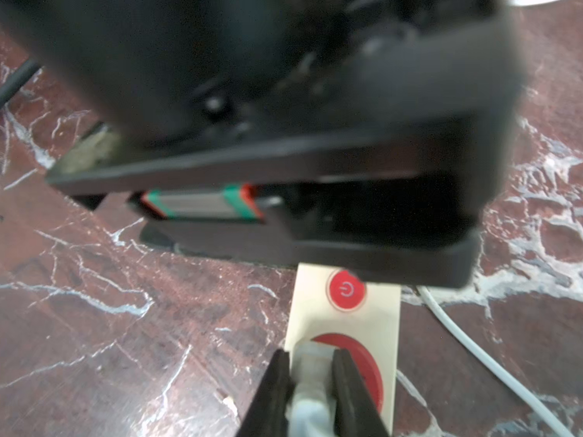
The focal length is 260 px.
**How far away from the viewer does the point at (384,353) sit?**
I'd estimate 10.9 centimetres.

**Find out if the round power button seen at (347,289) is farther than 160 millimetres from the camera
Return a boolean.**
false

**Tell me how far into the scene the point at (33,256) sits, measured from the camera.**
Somewhere near 16.7 centimetres.

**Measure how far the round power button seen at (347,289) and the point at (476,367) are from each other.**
I get 7.9 centimetres.

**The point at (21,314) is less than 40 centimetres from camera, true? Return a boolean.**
true

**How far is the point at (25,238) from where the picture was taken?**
I'd estimate 17.0 centimetres.

